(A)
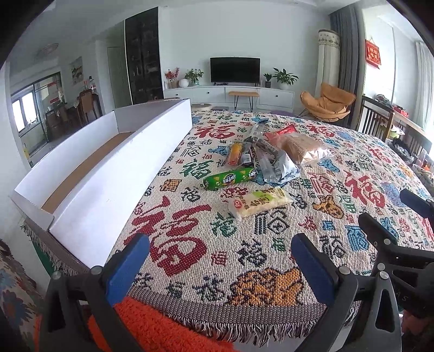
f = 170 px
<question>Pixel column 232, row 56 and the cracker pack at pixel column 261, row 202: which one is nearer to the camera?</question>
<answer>the cracker pack at pixel column 261, row 202</answer>
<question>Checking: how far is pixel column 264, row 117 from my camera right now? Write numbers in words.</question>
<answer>sixty centimetres</answer>
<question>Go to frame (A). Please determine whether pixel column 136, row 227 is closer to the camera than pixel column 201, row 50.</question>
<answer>yes</answer>
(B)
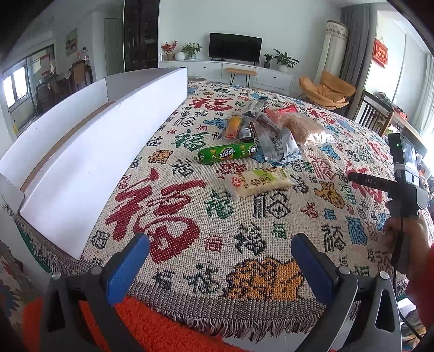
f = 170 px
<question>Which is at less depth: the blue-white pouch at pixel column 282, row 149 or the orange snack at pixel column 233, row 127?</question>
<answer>the blue-white pouch</answer>
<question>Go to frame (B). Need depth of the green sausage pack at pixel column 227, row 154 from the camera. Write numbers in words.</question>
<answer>twenty-four centimetres</answer>
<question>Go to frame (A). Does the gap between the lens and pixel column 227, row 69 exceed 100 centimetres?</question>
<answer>yes</answer>
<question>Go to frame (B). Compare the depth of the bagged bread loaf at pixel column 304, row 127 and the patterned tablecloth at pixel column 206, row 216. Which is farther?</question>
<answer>the bagged bread loaf</answer>
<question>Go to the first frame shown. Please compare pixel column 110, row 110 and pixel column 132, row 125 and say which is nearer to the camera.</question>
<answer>pixel column 132, row 125</answer>
